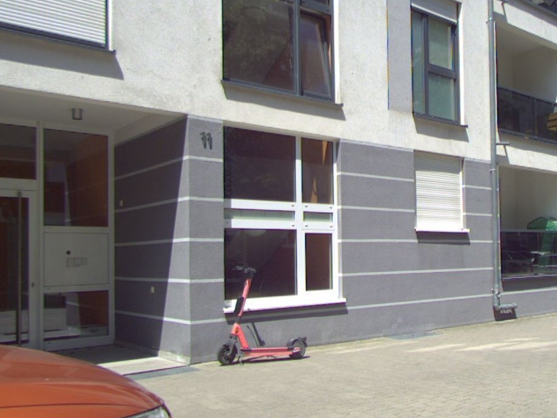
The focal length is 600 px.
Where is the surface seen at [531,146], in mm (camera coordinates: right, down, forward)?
(5352, -1287, 12277)

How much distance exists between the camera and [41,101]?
8125mm

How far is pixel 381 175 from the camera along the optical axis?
31.8 feet

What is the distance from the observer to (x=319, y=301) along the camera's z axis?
873cm

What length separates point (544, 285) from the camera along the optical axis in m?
12.3

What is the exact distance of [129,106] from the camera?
751cm

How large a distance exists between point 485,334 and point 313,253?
3087 millimetres

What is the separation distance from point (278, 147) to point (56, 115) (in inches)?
144

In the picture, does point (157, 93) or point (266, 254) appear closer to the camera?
point (157, 93)

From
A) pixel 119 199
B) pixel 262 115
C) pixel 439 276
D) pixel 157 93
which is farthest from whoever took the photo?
pixel 439 276

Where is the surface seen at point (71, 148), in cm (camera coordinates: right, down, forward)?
(-378, -106, 1167)

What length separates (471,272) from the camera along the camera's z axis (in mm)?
10873

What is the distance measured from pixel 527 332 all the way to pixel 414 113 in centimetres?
403

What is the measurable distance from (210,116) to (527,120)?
9.27m

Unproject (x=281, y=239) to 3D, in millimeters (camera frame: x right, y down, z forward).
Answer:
(78, 516, 10498)

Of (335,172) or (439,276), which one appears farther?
(439,276)

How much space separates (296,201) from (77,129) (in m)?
3.54

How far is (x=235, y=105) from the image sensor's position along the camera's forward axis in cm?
820

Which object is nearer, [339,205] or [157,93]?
[157,93]

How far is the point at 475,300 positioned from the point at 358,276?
3004 millimetres

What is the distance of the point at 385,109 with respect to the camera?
982 cm

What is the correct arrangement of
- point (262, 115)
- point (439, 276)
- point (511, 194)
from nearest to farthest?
point (262, 115), point (439, 276), point (511, 194)

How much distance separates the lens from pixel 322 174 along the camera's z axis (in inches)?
383
